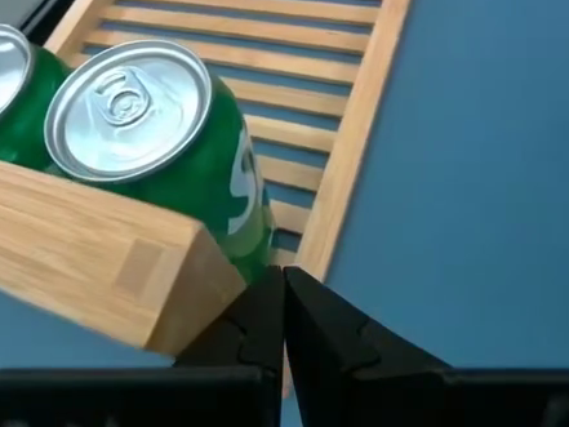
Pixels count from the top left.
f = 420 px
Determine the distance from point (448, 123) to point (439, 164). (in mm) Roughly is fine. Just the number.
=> 29
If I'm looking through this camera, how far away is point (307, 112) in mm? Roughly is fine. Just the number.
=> 267
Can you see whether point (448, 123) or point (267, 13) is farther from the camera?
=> point (267, 13)
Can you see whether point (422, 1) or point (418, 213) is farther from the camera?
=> point (422, 1)
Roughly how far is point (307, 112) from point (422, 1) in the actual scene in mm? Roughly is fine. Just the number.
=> 125
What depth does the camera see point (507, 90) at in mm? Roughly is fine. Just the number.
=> 264
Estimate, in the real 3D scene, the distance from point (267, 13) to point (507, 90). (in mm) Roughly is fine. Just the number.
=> 171
